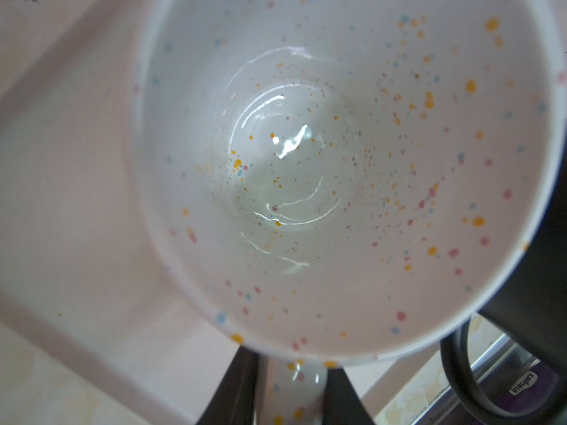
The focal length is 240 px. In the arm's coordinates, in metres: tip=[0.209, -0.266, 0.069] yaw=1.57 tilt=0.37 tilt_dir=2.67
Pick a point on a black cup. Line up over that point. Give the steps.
Black cup: at (560, 306)
Going straight down, the gripper lands at: (286, 343)
Error right in the picture ≈ 0.072 m
Error up in the picture ≈ 0.028 m
Picture right, in the arm's axes = (cos(yaw), sin(yaw)) = (cos(1.57), sin(1.57)) = (0.001, 1.000)
Picture up, in the arm's axes = (-sin(yaw), cos(yaw)) = (-1.000, 0.001)
Move = error right × picture right + error up × picture up = 0.072 × (0.001, 1.000) + 0.028 × (-1.000, 0.001) = (-0.028, 0.072) m
Target = tip + move = (0.209, -0.266) + (-0.028, 0.072) = (0.181, -0.194) m
Distance to move = √((-0.028)² + 0.072²) = 0.077 m
Lined up already (within 0.02 m)? 0.077 ≥ 0.02, so no
